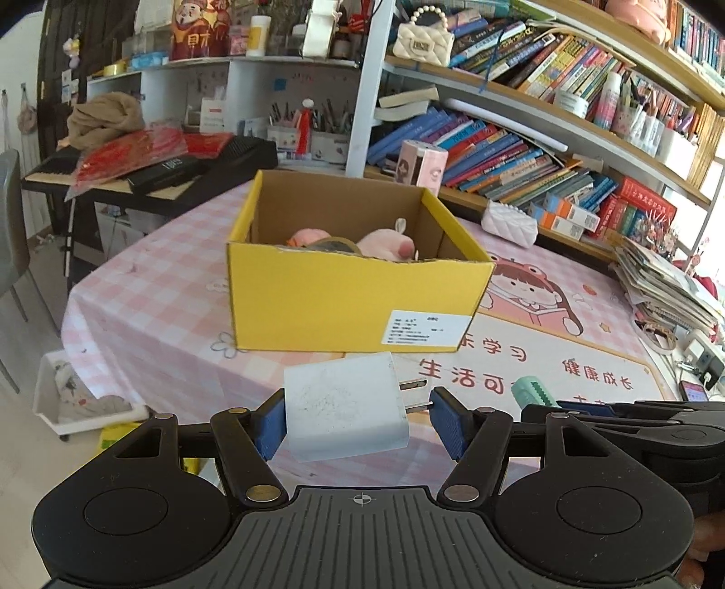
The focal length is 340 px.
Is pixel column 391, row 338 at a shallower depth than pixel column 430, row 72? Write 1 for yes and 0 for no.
1
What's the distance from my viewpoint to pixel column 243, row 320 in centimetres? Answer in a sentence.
That's 29.1 cm.
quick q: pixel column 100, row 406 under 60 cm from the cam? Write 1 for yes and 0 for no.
0
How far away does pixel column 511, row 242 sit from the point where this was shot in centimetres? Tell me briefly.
Maybe 67.9 cm.
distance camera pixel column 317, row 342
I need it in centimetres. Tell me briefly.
Somewhere near 32.2 cm.
